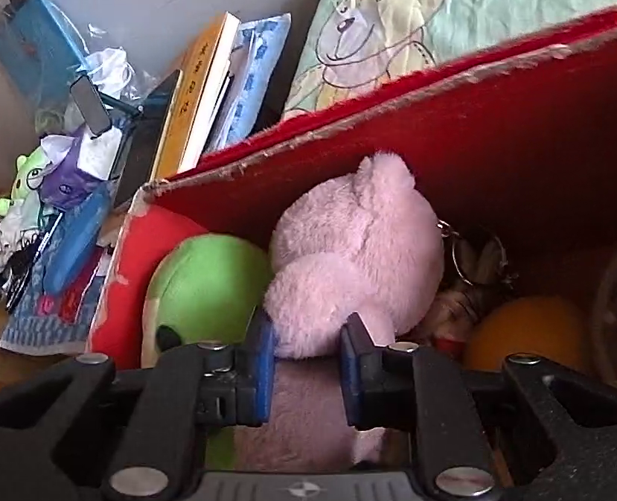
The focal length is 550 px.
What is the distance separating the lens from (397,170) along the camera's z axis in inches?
7.45

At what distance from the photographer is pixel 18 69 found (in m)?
0.852

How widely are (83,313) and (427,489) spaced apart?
0.631m

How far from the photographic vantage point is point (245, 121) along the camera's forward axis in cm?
56.0

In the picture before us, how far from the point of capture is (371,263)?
0.549 feet

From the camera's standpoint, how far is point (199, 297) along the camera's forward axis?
225mm

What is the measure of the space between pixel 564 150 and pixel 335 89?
0.292 m

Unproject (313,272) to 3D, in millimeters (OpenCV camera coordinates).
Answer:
(1, 5, 141)

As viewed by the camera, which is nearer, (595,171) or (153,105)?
(595,171)

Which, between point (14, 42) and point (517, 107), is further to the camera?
point (14, 42)

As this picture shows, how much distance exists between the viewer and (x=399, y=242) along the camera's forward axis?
0.179 metres

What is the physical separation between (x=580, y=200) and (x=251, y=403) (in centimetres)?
15.3

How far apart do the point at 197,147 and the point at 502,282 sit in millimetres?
366

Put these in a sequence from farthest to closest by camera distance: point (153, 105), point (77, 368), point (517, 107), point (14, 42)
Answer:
1. point (14, 42)
2. point (153, 105)
3. point (517, 107)
4. point (77, 368)

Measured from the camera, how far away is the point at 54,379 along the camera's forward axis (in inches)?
3.28

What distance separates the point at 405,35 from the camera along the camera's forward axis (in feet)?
1.318

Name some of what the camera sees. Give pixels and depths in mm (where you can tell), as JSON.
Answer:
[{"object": "keyring", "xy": [476, 252]}, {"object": "orange ball", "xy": [528, 334], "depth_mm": 189}]

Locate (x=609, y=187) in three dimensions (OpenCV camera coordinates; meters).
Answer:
(0.111, -0.020, 0.182)
